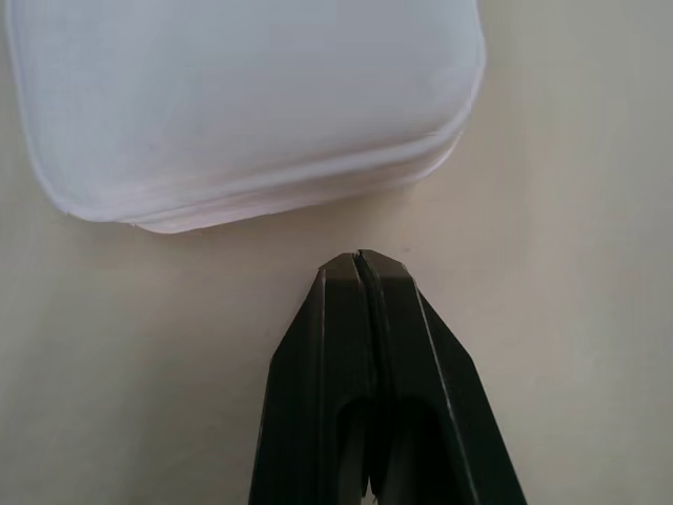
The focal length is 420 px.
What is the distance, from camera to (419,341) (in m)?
0.062

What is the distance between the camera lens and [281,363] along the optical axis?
0.208ft

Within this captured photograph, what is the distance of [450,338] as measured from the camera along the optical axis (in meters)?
0.065

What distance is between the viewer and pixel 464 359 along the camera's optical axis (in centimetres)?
6.2

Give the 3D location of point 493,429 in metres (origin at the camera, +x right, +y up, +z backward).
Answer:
(0.022, -0.024, -0.055)

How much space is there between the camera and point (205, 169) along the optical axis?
85 mm

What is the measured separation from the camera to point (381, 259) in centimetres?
8.2

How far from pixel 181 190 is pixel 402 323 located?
2.10 inches

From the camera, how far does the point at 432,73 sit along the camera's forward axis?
3.29 inches

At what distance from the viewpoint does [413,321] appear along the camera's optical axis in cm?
6.5

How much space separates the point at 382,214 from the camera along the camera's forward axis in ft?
0.340

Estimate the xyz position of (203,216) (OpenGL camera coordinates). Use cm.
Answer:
(-2.9, 0.8, -9.5)

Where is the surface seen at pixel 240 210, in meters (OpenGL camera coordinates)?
(-0.021, 0.009, -0.096)
